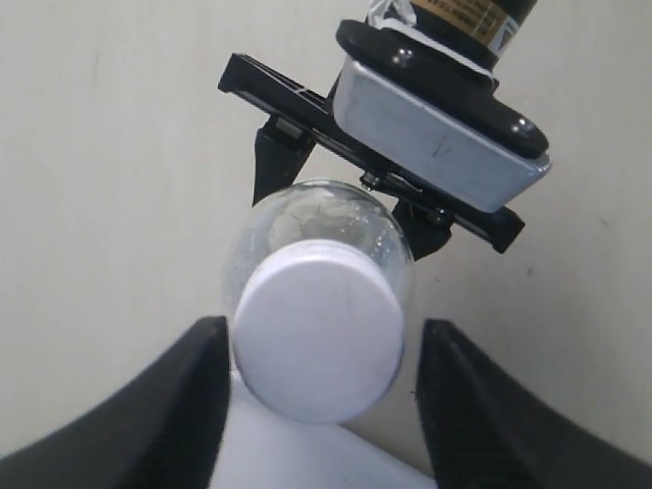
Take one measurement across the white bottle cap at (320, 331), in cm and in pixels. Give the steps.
Actual size ~ 3.7 cm
Endpoints: (240, 300), (399, 363)
Size in the image = sqrt((399 - 240)**2 + (363 - 300)**2) = 171 px
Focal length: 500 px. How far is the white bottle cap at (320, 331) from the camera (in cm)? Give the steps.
Distance from the camera = focal length * actual size / size in the image = 500 * 3.7 / 171 = 10.8 cm
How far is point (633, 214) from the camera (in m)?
0.307
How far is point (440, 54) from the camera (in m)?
0.185
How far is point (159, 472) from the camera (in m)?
0.073
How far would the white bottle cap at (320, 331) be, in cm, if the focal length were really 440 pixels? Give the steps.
Distance from the camera = focal length * actual size / size in the image = 440 * 3.7 / 171 = 9.5 cm
